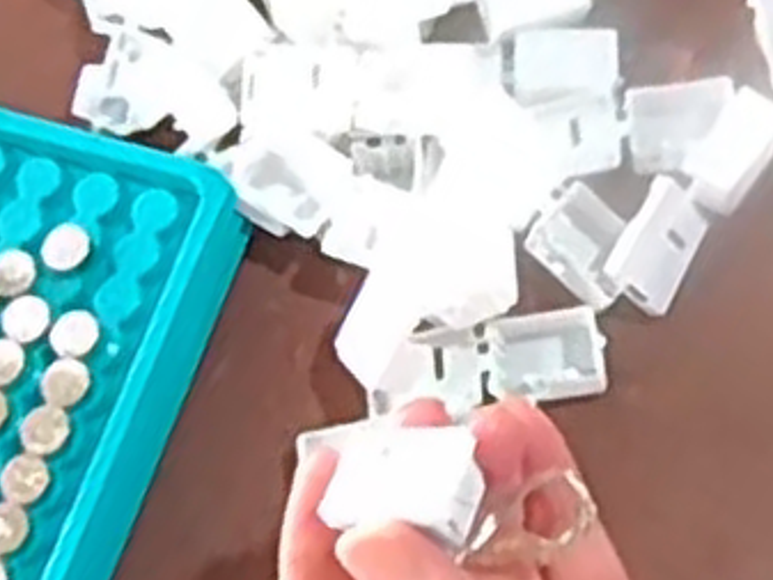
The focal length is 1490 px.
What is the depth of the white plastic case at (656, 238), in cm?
34.3
